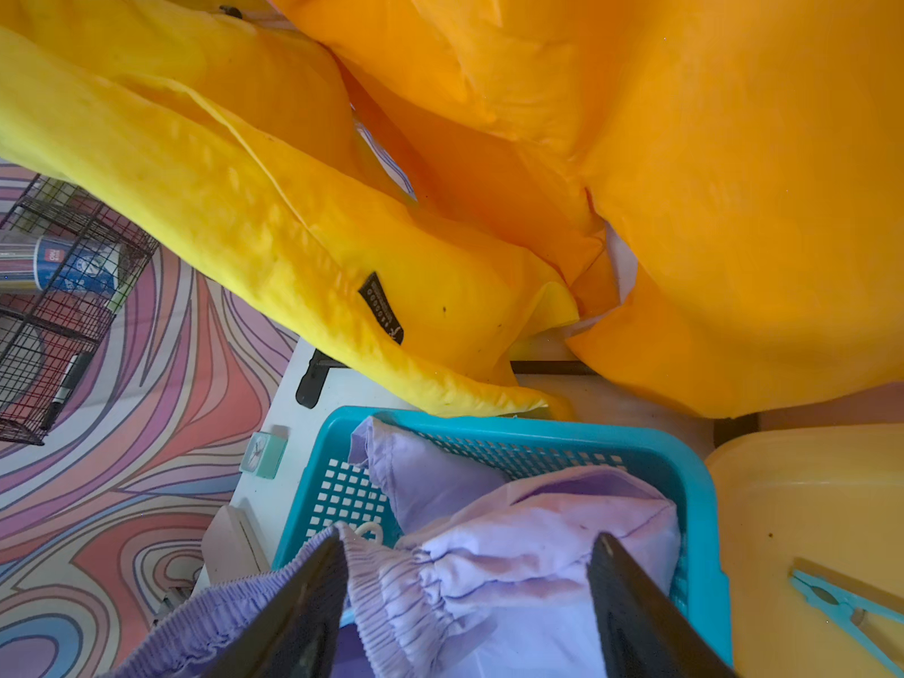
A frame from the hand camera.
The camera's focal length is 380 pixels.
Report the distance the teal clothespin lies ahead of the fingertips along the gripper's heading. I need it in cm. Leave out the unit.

7.0

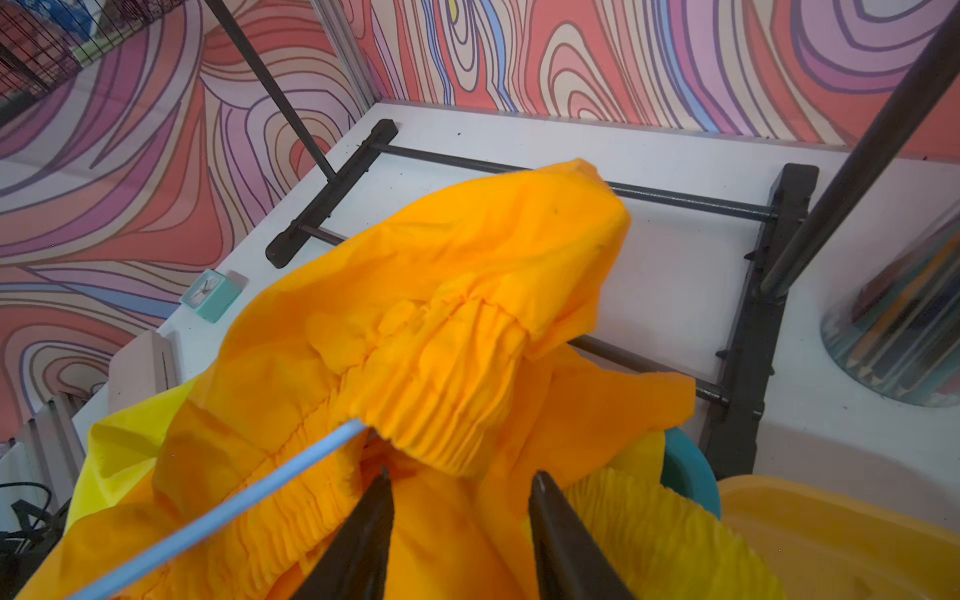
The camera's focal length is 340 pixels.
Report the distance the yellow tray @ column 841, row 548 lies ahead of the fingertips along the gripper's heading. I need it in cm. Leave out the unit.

5.9

